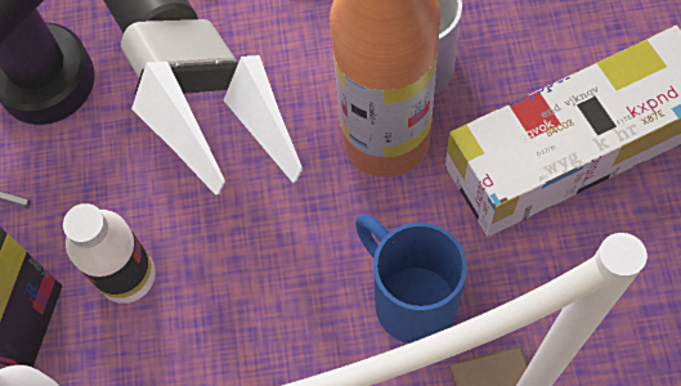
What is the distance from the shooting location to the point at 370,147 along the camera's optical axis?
30.08 inches

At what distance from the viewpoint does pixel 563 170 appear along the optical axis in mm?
735

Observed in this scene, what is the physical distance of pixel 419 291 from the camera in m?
0.77

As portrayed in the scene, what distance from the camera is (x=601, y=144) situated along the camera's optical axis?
2.436 ft

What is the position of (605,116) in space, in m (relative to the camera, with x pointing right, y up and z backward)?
(0.206, 0.059, -0.752)

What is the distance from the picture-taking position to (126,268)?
2.369 ft

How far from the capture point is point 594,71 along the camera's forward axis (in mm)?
768

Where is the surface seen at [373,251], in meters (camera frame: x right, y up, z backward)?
(0.027, -0.047, -0.755)

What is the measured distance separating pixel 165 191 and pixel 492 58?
0.31 m

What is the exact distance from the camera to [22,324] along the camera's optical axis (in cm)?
72.5

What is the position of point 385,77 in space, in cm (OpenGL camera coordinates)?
(3.1, 8.0, -65.9)

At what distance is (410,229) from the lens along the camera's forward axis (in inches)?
27.30

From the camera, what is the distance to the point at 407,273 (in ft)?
2.54
